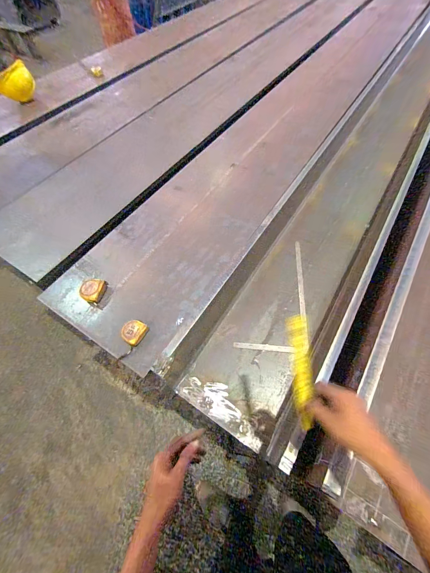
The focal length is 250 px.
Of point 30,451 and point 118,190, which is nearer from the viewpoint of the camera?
point 30,451

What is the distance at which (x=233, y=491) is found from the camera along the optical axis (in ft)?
3.60

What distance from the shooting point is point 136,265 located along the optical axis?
0.88 m

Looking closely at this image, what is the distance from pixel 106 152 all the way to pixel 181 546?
1917mm

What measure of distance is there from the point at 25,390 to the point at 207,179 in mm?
1449

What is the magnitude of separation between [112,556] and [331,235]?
1615 millimetres

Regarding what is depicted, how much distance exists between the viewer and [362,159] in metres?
1.30

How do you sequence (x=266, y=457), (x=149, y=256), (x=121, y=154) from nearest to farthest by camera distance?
(x=266, y=457)
(x=149, y=256)
(x=121, y=154)

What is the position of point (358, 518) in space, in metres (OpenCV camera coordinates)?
(0.347, 0.560, 0.606)

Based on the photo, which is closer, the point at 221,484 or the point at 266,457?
the point at 266,457

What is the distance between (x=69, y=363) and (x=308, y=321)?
132.4cm

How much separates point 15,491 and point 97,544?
453 millimetres

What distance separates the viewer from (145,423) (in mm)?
1269

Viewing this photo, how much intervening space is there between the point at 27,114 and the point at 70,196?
72.3 centimetres

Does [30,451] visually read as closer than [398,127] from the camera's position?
Yes

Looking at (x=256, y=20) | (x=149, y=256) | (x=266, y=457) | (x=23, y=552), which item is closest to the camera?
(x=266, y=457)

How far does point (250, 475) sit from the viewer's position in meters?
1.14

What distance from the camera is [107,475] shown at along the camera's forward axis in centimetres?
118.8

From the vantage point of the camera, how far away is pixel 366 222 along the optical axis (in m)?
1.10

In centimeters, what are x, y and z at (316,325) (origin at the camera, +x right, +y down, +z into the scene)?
(36.4, 14.0, 90.0)

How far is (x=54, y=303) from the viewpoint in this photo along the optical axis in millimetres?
809

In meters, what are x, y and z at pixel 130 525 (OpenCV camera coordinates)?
(-0.363, 1.031, 1.081)

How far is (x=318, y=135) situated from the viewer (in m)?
1.26
